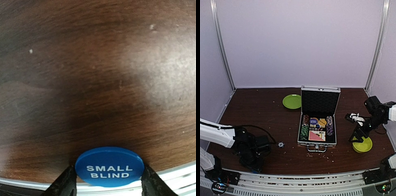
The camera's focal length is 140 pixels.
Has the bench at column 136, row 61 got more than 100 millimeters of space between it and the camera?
nope
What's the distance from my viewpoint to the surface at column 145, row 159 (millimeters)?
approximately 77 millimeters
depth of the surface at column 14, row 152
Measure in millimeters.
approximately 88 millimeters
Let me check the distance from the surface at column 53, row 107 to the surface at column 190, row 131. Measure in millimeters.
approximately 75 millimeters
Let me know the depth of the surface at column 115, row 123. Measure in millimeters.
approximately 65 millimeters
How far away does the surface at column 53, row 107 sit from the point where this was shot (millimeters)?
approximately 64 millimeters
